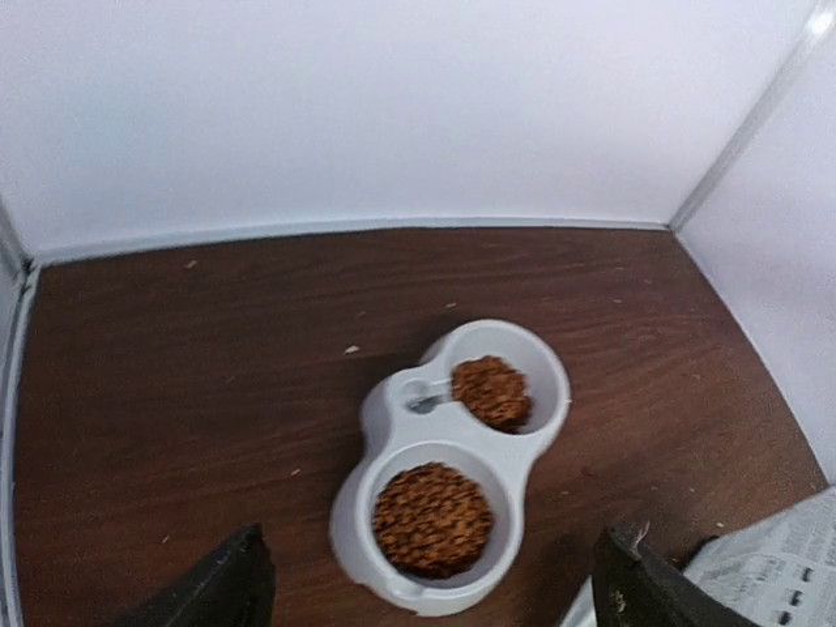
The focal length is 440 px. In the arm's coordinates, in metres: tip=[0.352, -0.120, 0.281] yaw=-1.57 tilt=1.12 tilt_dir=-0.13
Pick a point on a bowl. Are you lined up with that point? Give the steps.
Bowl: at (470, 444)
Going straight down, the gripper lands at: (338, 600)
Error right in the image ≈ 0.096 m
Error up in the image ≈ 0.134 m
Image right, in the arm's axes = (cos(yaw), sin(yaw)) = (cos(-1.57), sin(-1.57)) = (0.001, -1.000)
Image up, in the arm's axes = (-sin(yaw), cos(yaw)) = (1.000, 0.001)
Move = error right × image right + error up × image up = 0.096 × (0.001, -1.000) + 0.134 × (1.000, 0.001) = (0.134, -0.096) m
Target = tip + move = (0.352, -0.120) + (0.134, -0.096) = (0.486, -0.216) m
Distance to move = √(0.134² + (-0.096)²) = 0.165 m
Lined up (within 0.02 m)? 0.165 ≥ 0.02, so no
